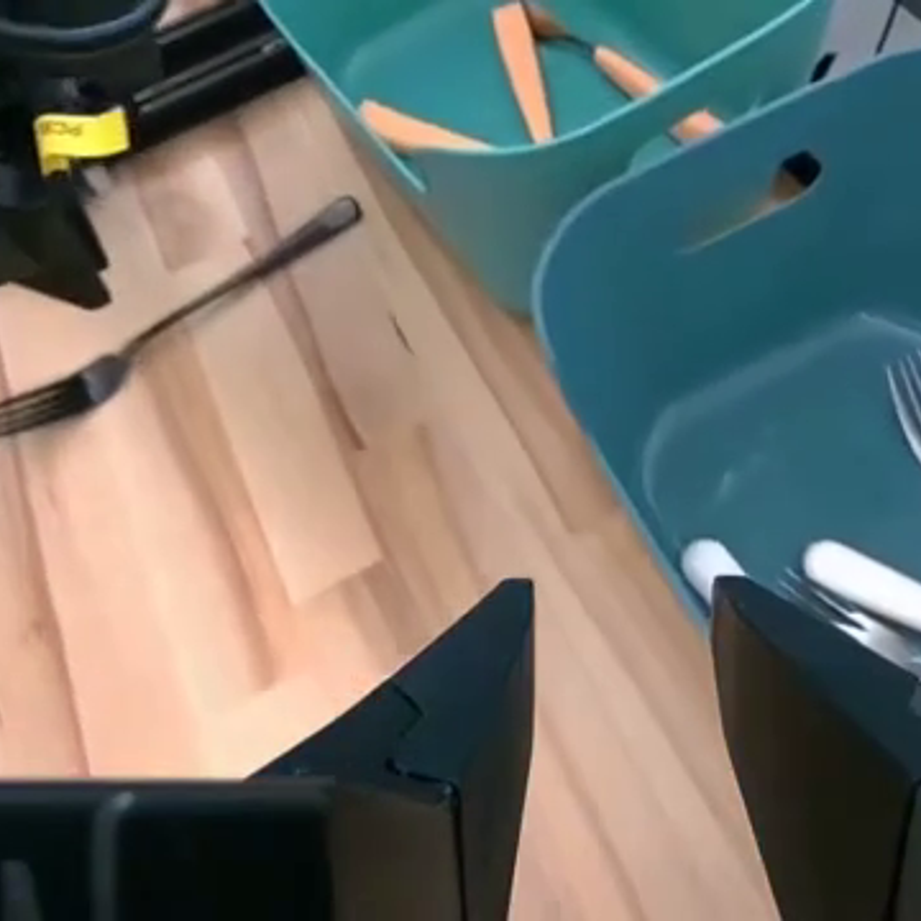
- What's the left-right, up-down, front-back correction to get the jaws on the blue bin at (768, 282)? (in cm)
- right by 7.1 centimetres / up by 1.0 centimetres / forward by 22.3 centimetres
